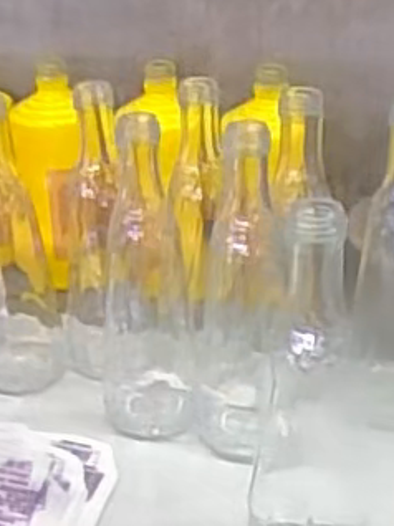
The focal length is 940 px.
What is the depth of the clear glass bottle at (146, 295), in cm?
60.6
